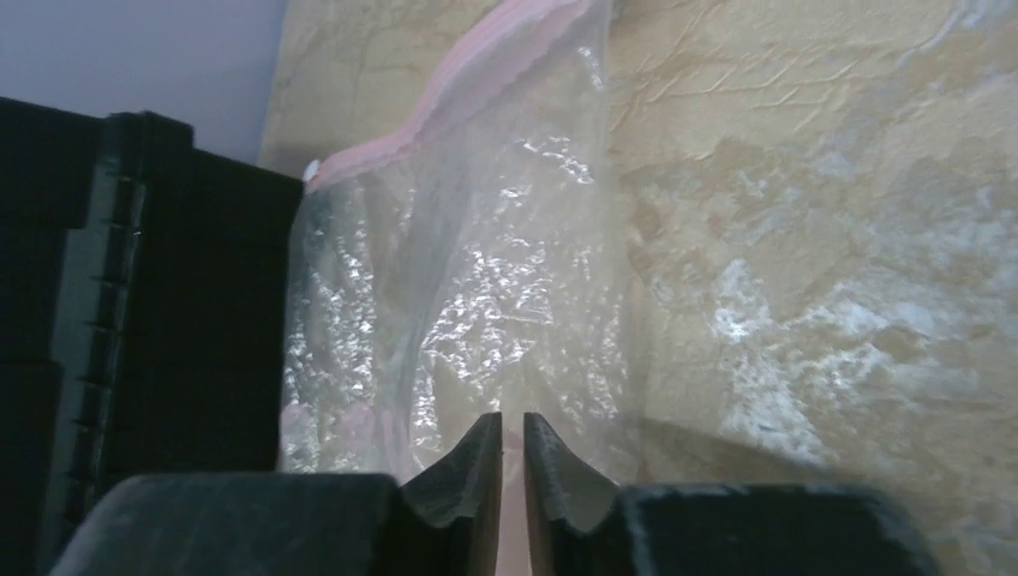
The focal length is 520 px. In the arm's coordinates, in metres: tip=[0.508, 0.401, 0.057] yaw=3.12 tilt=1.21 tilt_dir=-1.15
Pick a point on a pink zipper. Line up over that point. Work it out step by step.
Pink zipper: pixel (379, 155)
Spot straight below the gripper: (592, 424)
Offset right in the picture ≈ -0.133 m
Offset up in the picture ≈ 0.151 m
Picture right, in the arm's axes = (cos(yaw), sin(yaw)) = (cos(3.12), sin(3.12)) = (-1.000, 0.022)
Picture up, in the arm's axes = (-sin(yaw), cos(yaw)) = (-0.022, -1.000)
Move = offset right · picture right + offset up · picture up = -0.133 · (-1.000, 0.022) + 0.151 · (-0.022, -1.000) = (0.130, -0.154) m
Target = tip + move = (0.508, 0.401) + (0.130, -0.154) = (0.638, 0.247) m
Length of the move = √(0.130² + (-0.154)²) = 0.202 m
Lined up already (within 0.02 m)? 0.202 ≥ 0.02, so no
